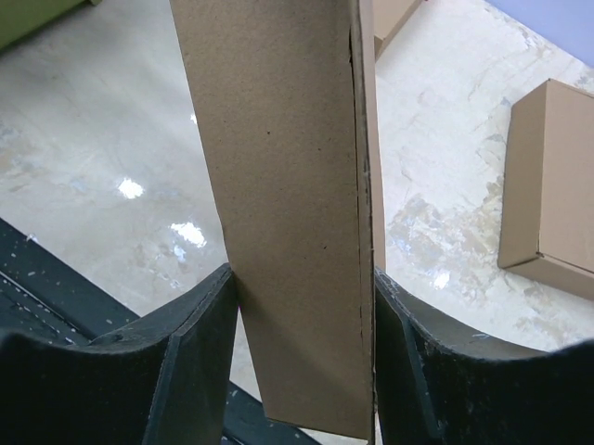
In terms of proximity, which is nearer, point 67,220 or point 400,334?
point 400,334

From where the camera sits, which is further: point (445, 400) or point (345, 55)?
point (345, 55)

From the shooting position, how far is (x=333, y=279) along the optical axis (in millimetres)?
119

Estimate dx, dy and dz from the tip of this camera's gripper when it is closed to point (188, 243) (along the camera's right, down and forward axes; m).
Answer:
(-0.121, -0.002, 0.239)

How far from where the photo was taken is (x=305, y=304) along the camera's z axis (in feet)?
0.42

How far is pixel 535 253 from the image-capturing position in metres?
0.39

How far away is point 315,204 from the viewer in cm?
11.1

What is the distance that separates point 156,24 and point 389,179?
0.36m

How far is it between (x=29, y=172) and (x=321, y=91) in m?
0.41

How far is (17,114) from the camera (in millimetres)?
401

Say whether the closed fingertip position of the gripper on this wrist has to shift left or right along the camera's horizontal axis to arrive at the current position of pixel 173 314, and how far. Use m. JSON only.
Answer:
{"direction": "left", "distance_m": 0.032}

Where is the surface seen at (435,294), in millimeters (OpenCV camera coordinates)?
(151, 76, 417)

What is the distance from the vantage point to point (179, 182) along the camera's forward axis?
16.07 inches

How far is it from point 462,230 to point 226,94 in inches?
16.22

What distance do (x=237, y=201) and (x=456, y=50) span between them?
56.9 centimetres

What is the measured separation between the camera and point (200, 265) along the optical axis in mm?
382

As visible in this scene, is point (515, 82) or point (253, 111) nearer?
point (253, 111)

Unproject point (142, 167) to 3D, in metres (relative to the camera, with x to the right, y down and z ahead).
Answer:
(-0.181, -0.068, 0.406)

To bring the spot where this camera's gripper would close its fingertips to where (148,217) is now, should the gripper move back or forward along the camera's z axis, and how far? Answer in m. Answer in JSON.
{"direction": "forward", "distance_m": 0.240}

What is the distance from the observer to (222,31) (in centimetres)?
9.8

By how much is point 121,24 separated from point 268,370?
0.50 m

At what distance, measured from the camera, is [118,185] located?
1.295 ft

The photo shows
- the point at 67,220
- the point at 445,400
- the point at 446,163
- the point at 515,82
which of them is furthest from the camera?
the point at 515,82

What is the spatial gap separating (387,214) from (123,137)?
319 millimetres

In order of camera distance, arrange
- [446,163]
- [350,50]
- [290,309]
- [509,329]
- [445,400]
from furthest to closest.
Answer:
[446,163], [509,329], [290,309], [350,50], [445,400]

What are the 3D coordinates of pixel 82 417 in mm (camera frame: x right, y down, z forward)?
(-31, 26, 50)

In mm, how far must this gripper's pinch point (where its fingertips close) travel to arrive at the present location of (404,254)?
302
